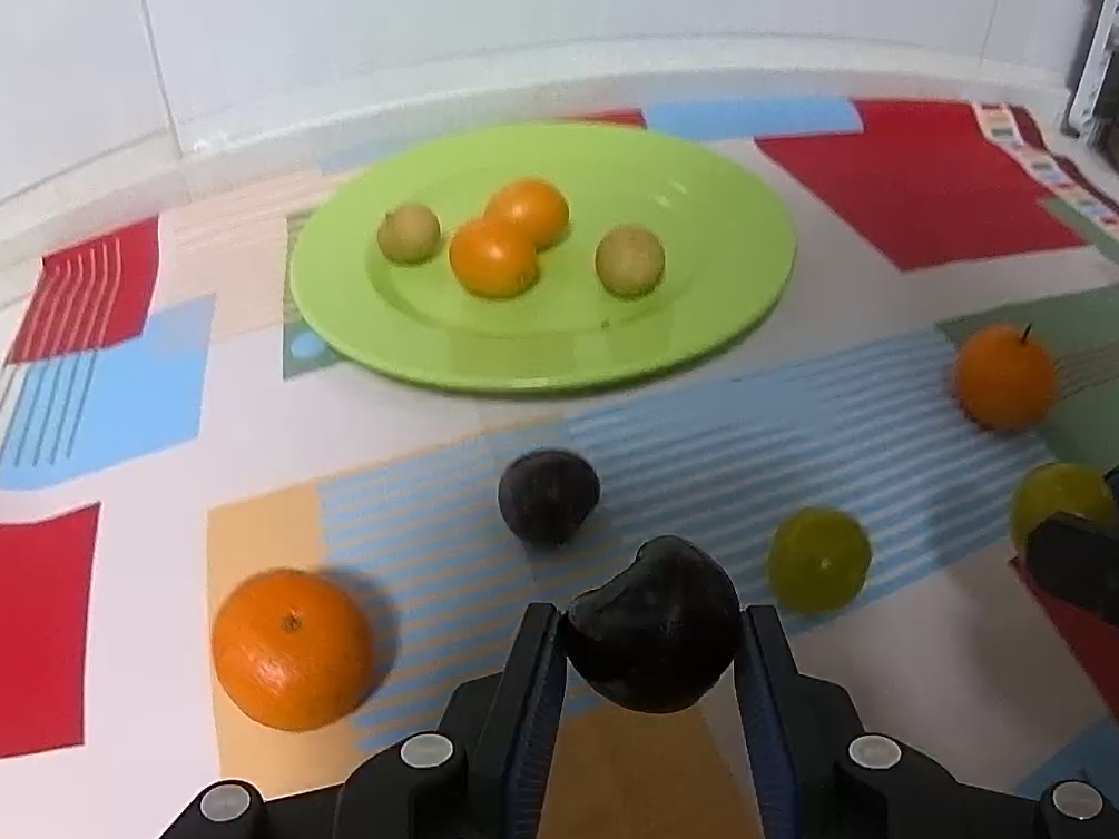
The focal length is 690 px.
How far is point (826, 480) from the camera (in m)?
0.22
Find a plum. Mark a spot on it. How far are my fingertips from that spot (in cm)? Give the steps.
Where the fingertips would meet: at (647, 628), depth ≈ 13.1 cm
Plum: at (653, 642), depth ≈ 10.6 cm
Ahead = object depth − fingertip depth = 10.6 − 13.1 = -2.5 cm
Right of the fingertips ≈ 0.1 cm
Down from the fingertips ≈ -0.4 cm
Straight-line distance = √(ahead² + right² + down²) = √((-2.5)² + 0.1² + (-0.4)²) = 2.5 cm
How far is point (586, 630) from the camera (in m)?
0.11
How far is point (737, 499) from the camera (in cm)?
21.1
